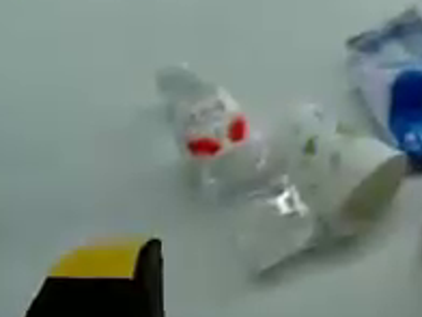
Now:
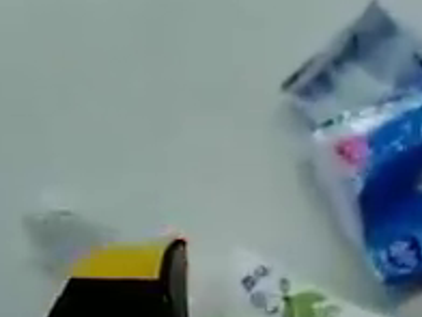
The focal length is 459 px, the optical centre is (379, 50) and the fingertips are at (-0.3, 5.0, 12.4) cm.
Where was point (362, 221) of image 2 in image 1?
[389, 113]
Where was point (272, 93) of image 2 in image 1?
[334, 50]
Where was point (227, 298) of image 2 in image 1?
[302, 119]
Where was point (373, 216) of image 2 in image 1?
[396, 113]
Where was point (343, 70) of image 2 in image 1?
[387, 42]
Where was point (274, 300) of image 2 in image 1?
[332, 124]
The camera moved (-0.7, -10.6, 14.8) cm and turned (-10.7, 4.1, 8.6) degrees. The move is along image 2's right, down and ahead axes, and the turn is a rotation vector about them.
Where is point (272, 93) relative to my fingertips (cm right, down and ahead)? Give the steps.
Match in image 1: (334, 50)
Lens distortion: small
Without the rotation = (334, 50) rotated by (10.7, -4.1, -8.6) degrees = (294, -27)
Disparity in y = -27 − 93 = -120 px
Pixels from centre = -27 − 50 = -77 px
Depth = (focal length × move down − pixels from centre × move ahead) ÷ disparity = (459 × (-10.6) − (-77) × 14.8) ÷ (-120) = (-4865.4 − (-1139.6)) ÷ (-120) = -3725.8 ÷ (-120) = 31.0 cm
Right of the camera ≈ -7.5 cm
Down from the camera ≈ 3.0 cm
Offset = (right, down, depth) − fingertips = (-7.5, 3.0, 31.0) − (-0.3, 5.0, 12.4) = (-7.2, -2.0, 18.6) cm
Would closing now pinch that exact spot? no
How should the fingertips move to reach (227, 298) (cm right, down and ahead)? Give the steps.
Match in image 1: (302, 119)
Lens distortion: too large to triangulate
Depth by eye ≈ 16.6 cm
Right of the camera ≈ -6.5 cm
Down from the camera ≈ 10.5 cm
Offset = (right, down, depth) − fingertips = (-6.5, 10.5, 16.6) − (-0.3, 5.0, 12.4) = (-6.2, 5.5, 4.2) cm
Would closing now pinch that exact spot? no
